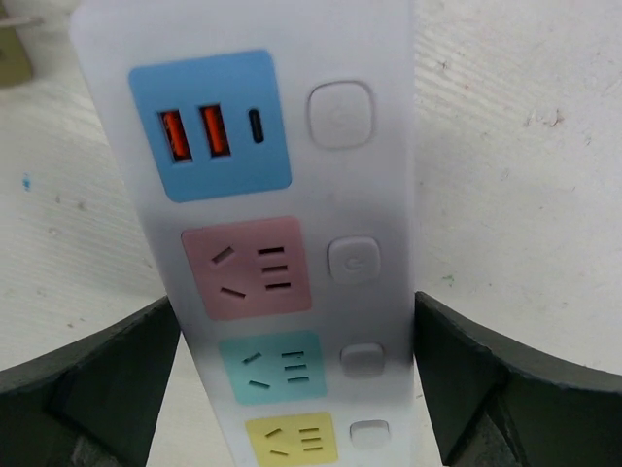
Question: Can you tell me the distance from the gripper's fingers to the socket at column 292, row 146? Tell me briefly.
Answer: From the fingertips, the distance to the socket at column 292, row 146 comes to 73 millimetres.

